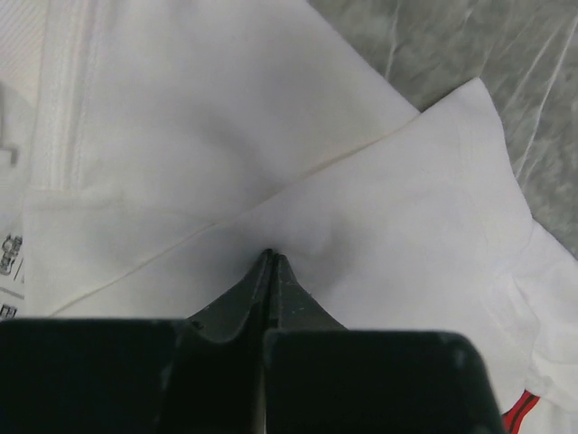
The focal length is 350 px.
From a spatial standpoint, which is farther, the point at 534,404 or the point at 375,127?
the point at 534,404

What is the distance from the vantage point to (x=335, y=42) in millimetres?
130

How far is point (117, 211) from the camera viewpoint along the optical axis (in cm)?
12.5

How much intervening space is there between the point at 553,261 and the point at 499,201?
7.9 centimetres

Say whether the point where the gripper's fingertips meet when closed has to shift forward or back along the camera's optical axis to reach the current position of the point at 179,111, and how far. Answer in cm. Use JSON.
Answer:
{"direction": "back", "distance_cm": 2.8}

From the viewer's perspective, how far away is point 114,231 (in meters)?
0.126

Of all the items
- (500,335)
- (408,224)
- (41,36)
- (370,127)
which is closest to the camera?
(41,36)

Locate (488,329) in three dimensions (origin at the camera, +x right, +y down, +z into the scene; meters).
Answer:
(0.123, 0.068, 0.215)

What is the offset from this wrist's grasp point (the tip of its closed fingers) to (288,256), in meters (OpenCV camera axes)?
(0.006, -0.002, 0.003)

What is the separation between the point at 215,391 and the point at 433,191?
0.142 metres

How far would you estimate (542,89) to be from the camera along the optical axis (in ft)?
0.572

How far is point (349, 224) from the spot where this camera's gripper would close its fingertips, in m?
0.037

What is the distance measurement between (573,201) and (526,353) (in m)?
0.105

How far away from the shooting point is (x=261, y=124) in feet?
0.431

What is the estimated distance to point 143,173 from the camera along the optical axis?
123mm

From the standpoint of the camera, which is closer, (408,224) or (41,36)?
(41,36)

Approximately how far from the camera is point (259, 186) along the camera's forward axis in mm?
140

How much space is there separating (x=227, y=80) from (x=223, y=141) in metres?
0.021

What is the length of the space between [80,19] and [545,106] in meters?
0.208

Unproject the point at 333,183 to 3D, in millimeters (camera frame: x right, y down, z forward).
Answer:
(19, -15, 148)

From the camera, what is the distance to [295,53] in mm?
127

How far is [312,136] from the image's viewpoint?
13.9cm

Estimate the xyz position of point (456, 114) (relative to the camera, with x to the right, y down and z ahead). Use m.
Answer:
(0.076, -0.047, 0.158)

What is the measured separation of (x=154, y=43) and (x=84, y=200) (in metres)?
0.057

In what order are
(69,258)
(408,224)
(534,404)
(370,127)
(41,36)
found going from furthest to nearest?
(534,404) > (408,224) > (370,127) > (69,258) > (41,36)

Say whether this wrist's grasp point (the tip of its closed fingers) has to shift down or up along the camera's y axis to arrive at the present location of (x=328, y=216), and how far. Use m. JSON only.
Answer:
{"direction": "up", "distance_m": 0.019}

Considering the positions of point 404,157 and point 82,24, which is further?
point 404,157
